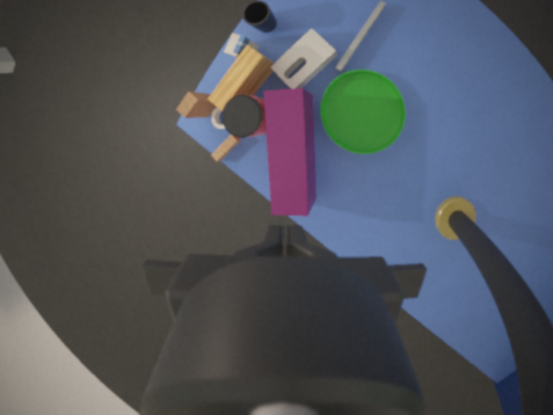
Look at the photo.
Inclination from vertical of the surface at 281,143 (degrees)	90
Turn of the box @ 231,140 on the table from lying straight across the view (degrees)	42
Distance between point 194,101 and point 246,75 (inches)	4.4
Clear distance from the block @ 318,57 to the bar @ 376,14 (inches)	0.5
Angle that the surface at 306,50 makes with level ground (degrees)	0
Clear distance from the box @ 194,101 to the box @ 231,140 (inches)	2.8
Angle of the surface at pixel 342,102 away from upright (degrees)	90
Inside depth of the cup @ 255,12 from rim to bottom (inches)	2.4
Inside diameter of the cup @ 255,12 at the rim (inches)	1.9
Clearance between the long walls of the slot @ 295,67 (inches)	0.7
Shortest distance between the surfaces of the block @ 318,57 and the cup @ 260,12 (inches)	2.6
